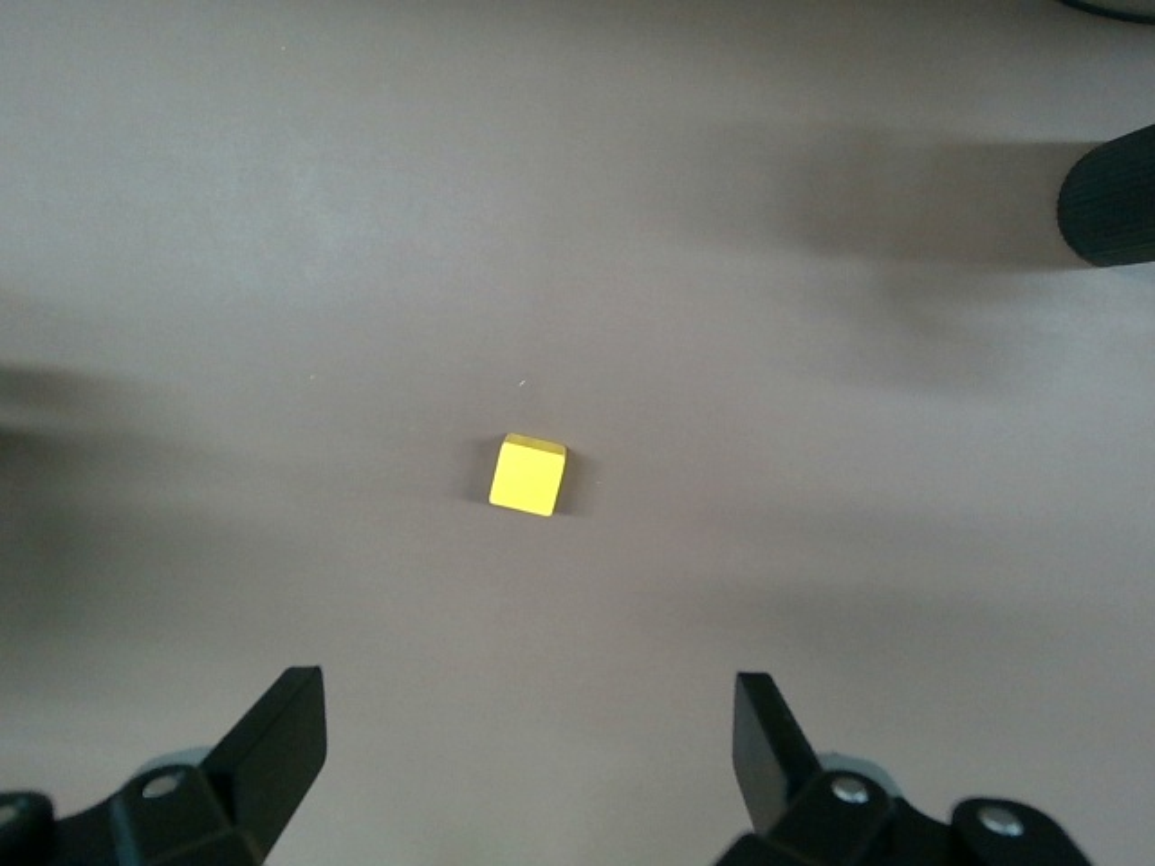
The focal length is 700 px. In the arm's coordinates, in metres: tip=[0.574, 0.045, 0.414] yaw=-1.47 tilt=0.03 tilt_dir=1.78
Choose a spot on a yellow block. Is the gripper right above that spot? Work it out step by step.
Yellow block: pixel (531, 464)
Where the gripper would land: (577, 447)
Gap right in the image: about -0.034 m
Gap up in the image: about -0.006 m
Image right, in the arm's axes = (cos(yaw), sin(yaw)) = (cos(-1.47), sin(-1.47)) = (0.101, -0.995)
Image up, in the arm's axes = (-sin(yaw), cos(yaw)) = (0.995, 0.101)
Move = gap right * image right + gap up * image up = -0.034 * (0.101, -0.995) + (-0.006) * (0.995, 0.101) = (-0.009, 0.033) m
Goal = tip + move = (0.574, 0.045) + (-0.009, 0.033) = (0.565, 0.078) m
Distance to move = sqrt((-0.009)^2 + 0.033^2) = 0.034 m
Lined up (within 0.02 m)? 0.034 >= 0.02, so no
